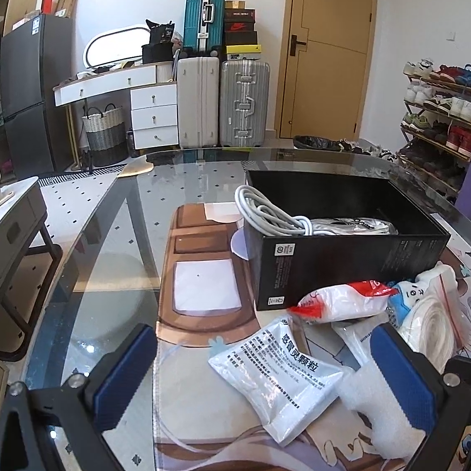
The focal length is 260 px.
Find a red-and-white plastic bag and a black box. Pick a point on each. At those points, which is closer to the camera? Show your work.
Red-and-white plastic bag: at (366, 298), depth ≈ 16.2 cm
Black box: at (232, 38), depth ≈ 136.2 cm
Comparison: 16.2 < 136.2
Closer to the camera: red-and-white plastic bag
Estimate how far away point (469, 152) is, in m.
1.04
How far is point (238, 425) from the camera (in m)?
0.13
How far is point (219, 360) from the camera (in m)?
0.16
